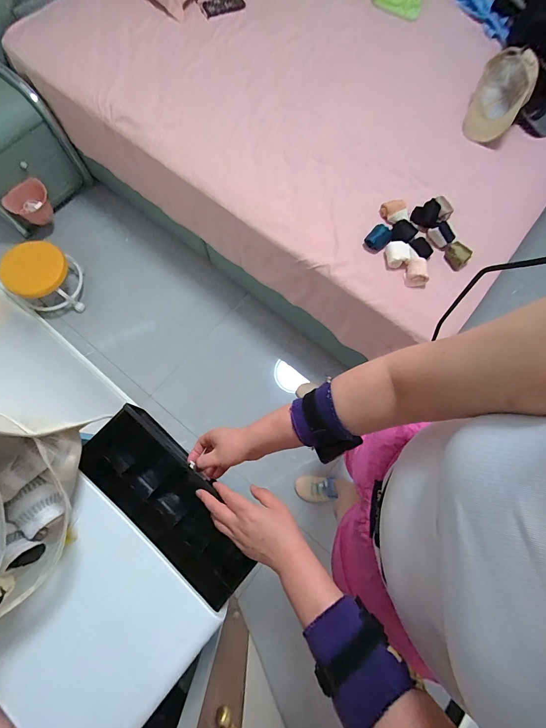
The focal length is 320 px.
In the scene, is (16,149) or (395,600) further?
(16,149)

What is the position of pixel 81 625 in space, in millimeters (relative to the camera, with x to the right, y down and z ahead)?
(-264, 361, 445)

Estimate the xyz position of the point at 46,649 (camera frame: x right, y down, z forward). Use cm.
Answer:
(-29.6, 37.3, 42.2)

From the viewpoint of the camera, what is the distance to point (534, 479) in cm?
22.5

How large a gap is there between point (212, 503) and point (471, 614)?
12.78 inches

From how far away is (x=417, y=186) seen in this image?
1.01 m

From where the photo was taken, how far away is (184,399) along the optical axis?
143.0 centimetres

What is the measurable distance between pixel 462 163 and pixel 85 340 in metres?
1.64

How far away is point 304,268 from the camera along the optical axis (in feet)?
3.30

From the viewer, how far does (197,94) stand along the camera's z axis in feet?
3.62

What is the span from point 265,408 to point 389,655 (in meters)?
1.21

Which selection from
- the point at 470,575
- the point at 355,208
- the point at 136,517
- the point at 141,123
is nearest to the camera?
the point at 470,575

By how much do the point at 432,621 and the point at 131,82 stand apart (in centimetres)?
183.2

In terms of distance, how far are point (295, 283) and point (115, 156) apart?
0.90 metres

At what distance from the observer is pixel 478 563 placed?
23.6 centimetres

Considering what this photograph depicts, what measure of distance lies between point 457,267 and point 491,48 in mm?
688

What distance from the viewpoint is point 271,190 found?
1046 mm

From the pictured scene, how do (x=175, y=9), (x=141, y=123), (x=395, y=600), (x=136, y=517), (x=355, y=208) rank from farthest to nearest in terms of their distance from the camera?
(x=175, y=9) > (x=141, y=123) > (x=355, y=208) > (x=136, y=517) > (x=395, y=600)

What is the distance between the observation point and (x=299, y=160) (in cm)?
103.4

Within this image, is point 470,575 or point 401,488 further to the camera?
point 401,488

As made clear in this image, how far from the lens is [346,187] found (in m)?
1.01

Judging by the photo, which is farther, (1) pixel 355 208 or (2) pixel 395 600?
(1) pixel 355 208

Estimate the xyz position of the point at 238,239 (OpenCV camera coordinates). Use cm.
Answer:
(-11.9, -43.5, 114.4)
